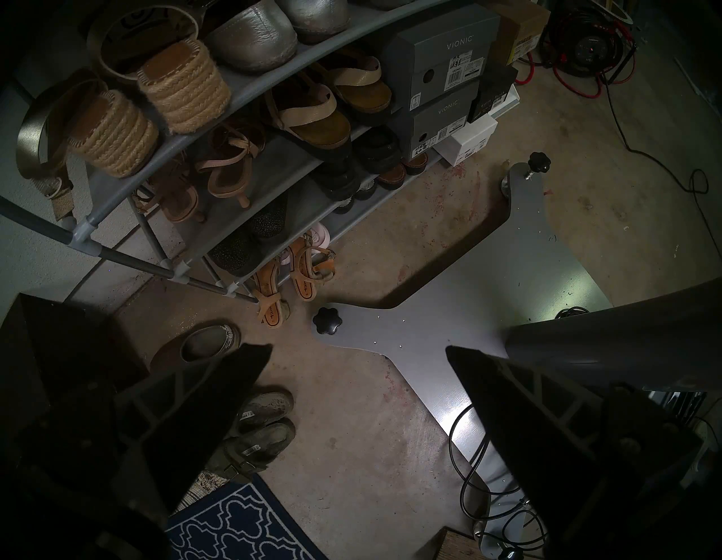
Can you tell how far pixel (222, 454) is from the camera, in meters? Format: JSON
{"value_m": 0.601}
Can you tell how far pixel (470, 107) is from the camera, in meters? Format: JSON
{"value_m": 0.539}
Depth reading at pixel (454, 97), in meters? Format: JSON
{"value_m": 0.459}
